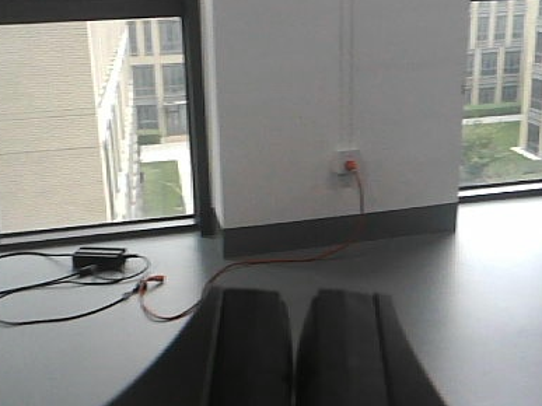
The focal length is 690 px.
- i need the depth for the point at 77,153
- 252 cm
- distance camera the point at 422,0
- 226 cm
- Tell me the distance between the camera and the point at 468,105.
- 272 cm
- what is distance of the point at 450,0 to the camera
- 228 cm
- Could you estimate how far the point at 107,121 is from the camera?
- 250 cm
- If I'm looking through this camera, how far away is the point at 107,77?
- 245 cm
